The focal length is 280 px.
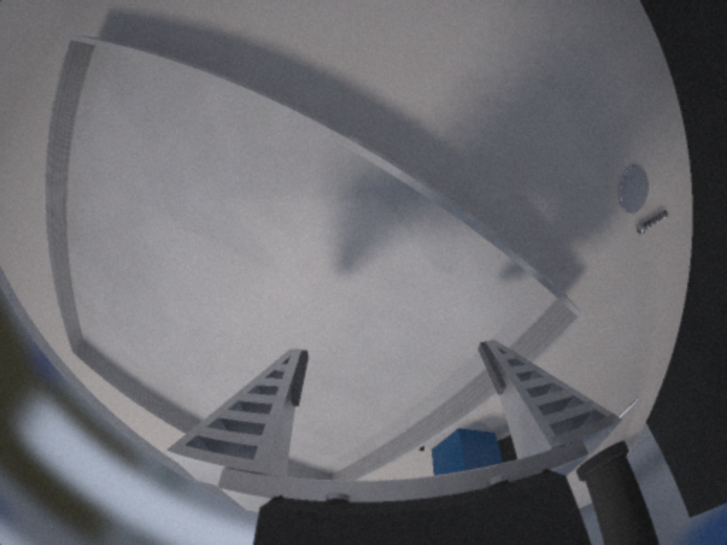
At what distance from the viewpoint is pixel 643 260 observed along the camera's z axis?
0.355ft

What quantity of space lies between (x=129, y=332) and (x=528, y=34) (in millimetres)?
286

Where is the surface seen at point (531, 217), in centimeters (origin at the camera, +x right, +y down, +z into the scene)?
(7.3, -2.4, 10.5)

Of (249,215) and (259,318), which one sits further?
(259,318)

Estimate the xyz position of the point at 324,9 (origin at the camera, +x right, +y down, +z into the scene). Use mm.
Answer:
(-14, -97, 71)

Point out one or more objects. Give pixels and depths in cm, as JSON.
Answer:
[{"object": "coin", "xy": [633, 189], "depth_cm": 9.0}, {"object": "cube", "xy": [466, 452], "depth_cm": 16.3}, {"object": "bolt", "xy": [651, 222], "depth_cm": 9.4}, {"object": "tray", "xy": [270, 261], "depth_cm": 11.9}]

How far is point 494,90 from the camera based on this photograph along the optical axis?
0.083 m

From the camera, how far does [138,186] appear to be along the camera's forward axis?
10.3cm

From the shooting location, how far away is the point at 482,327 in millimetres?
130

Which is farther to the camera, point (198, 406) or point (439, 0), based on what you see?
point (198, 406)

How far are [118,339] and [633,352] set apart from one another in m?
0.410

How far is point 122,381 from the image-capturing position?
177 millimetres

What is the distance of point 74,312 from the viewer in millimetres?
149

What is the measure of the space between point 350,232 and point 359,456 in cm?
19.4

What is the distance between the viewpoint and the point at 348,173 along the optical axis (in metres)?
0.100

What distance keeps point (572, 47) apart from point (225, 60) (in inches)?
5.64

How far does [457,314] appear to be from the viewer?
12.7 cm

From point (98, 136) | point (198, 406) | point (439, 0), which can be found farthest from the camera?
point (198, 406)
